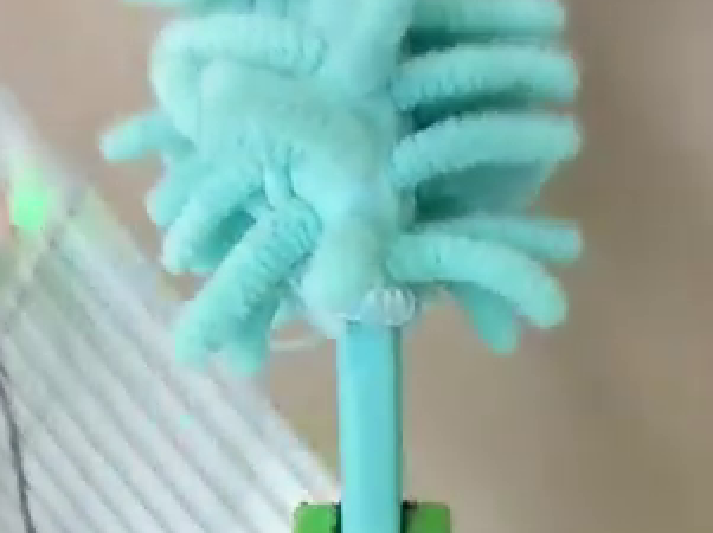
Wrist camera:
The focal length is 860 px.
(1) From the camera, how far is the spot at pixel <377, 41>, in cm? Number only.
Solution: 10.4
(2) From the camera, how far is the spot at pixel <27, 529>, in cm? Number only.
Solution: 64.7
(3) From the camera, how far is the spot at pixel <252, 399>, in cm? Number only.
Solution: 53.6
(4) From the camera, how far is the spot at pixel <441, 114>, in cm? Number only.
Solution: 11.3
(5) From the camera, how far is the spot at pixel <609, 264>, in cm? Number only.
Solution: 30.0
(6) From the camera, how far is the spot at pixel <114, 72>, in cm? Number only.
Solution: 38.7
